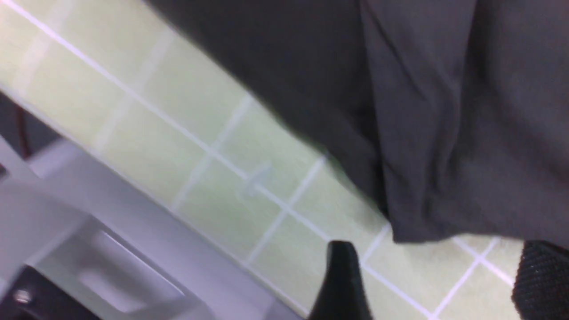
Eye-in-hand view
<question>Estimate depth: point <381, 88>. Report lengths in millimetres.</question>
<answer>Approximately 201 mm.</answer>
<question>Depth estimate for point <249, 66>, please. Report lengths in millimetres.</question>
<answer>Approximately 201 mm.</answer>
<question>how far away is point <402, 30> from point <432, 135>
Report lengths in millimetres.</question>
<answer>Approximately 54 mm.</answer>
<question>Depth of point <306, 251> from the viewer in millimetres?</question>
<answer>Approximately 213 mm.</answer>
<question>Looking at this photo, what's the depth of point <498, 214> in millimetres?</question>
<answer>Approximately 206 mm.</answer>
